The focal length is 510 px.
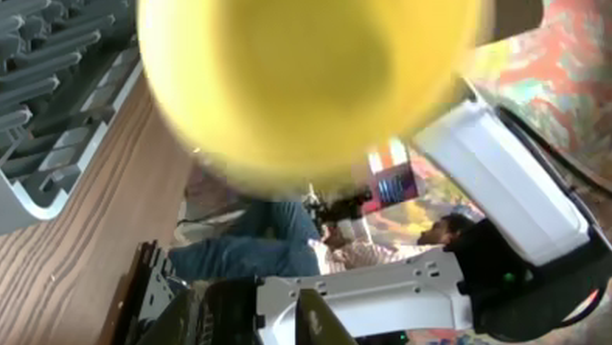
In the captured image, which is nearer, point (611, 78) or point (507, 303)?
point (507, 303)

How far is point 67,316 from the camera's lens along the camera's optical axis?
461mm

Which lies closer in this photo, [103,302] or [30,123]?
[30,123]

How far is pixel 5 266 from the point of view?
396 millimetres

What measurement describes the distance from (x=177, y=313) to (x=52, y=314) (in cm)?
42.7

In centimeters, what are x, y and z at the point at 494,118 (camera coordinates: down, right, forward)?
(-3.8, 12.9, 36.1)

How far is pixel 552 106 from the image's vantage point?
3237 mm

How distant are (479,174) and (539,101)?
316.1 cm

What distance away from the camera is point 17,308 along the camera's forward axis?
0.401m

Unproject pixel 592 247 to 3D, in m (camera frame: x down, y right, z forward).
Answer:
(0.057, 0.221, 0.420)

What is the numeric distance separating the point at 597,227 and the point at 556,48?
119.73 inches

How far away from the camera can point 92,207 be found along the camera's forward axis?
0.540 m

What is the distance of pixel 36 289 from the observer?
0.427m

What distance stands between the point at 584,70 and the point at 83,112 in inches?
131.23

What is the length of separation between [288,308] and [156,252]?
23.0 centimetres

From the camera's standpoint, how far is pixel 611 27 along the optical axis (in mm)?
3046

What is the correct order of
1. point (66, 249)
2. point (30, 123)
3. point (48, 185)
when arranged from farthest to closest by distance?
point (66, 249), point (30, 123), point (48, 185)

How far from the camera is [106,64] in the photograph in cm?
52.3

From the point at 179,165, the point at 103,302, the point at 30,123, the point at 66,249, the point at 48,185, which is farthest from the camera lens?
the point at 179,165

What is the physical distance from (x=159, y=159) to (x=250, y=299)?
0.335m

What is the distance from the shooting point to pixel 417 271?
482 mm

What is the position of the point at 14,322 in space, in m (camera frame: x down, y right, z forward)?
(0.122, -0.236, 0.394)

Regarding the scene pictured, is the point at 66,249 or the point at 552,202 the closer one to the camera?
the point at 552,202
